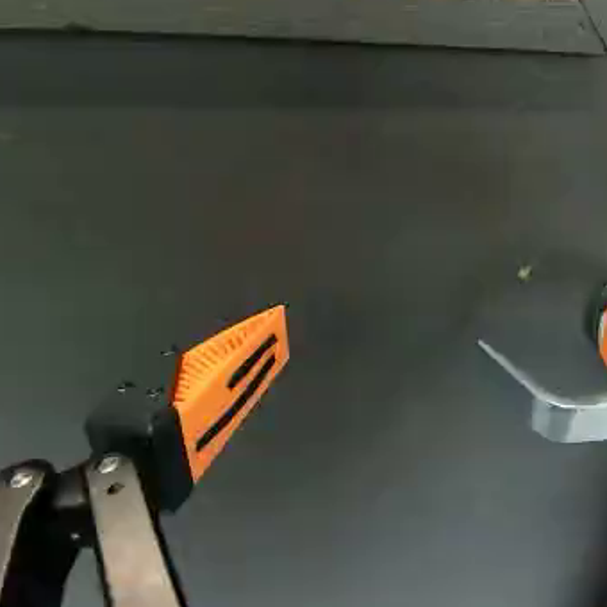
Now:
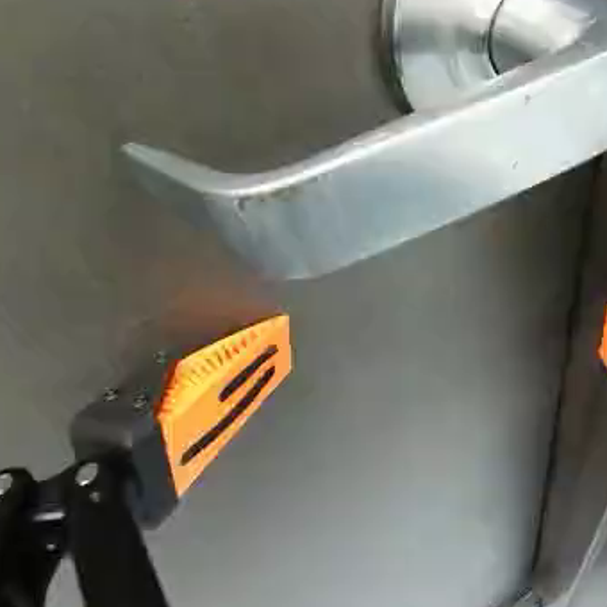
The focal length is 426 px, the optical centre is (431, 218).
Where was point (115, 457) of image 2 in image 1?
on the gripper
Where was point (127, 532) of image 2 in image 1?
on the gripper
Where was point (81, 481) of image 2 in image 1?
on the gripper
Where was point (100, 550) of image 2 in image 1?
on the gripper
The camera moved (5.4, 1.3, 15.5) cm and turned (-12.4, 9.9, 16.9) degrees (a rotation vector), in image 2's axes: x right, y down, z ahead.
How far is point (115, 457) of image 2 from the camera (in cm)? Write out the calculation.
Match in image 1: it moves with the camera, so can't triangulate
Depth by eye ≈ 10.2 cm
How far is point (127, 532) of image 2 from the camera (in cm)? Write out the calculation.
Match in image 1: it moves with the camera, so can't triangulate
Depth by eye ≈ 8.9 cm
